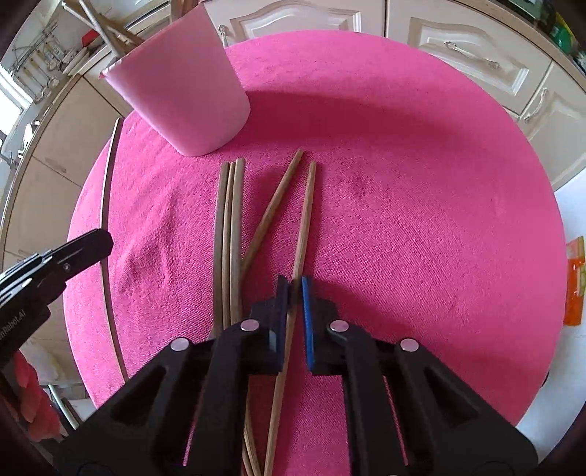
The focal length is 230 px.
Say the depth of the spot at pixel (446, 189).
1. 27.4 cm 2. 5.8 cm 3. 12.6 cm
3. 12.6 cm
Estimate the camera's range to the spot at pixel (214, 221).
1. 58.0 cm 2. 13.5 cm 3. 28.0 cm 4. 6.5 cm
2. 13.5 cm
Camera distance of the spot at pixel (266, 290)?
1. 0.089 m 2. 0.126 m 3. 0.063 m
2. 0.126 m
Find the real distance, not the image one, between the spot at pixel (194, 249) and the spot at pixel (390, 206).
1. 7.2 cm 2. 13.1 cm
2. 13.1 cm
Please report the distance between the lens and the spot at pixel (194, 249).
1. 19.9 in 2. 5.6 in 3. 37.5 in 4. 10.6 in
2. 5.6 in
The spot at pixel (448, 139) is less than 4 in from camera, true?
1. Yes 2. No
2. No
